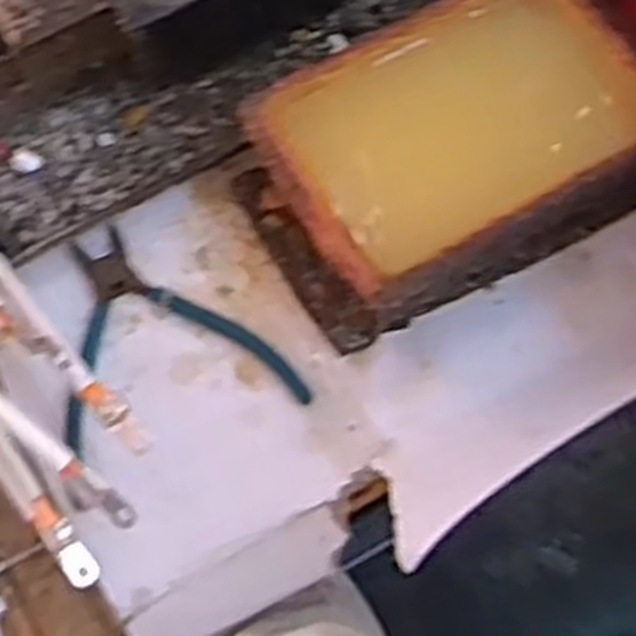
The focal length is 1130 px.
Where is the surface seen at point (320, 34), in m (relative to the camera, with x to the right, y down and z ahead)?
(0.002, -0.168, 0.659)

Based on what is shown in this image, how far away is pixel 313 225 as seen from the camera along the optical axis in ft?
1.814

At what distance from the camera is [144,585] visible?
555mm

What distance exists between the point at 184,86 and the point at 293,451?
22.7cm

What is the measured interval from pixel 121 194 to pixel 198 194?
1.68 inches

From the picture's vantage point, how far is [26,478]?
540mm

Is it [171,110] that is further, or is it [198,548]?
[171,110]

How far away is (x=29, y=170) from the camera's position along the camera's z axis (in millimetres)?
624

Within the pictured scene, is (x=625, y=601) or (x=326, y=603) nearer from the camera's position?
(x=326, y=603)

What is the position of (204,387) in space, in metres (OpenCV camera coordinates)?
(-0.059, 0.036, 0.589)

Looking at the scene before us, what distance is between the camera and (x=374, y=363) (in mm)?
595

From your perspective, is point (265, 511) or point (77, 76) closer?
point (265, 511)

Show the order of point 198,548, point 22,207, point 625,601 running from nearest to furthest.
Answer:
1. point 198,548
2. point 22,207
3. point 625,601

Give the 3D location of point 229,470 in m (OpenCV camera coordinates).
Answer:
(-0.045, 0.076, 0.575)

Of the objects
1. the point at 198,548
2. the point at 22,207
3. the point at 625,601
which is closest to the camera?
the point at 198,548

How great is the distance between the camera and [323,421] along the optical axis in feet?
1.900

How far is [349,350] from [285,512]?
8.8cm

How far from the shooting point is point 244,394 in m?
0.583

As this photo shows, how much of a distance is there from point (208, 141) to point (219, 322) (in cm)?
11.0

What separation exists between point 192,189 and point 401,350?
0.147 metres

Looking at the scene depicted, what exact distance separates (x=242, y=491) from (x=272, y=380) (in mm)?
57

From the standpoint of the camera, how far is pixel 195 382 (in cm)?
59.0

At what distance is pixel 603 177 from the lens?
56.0cm
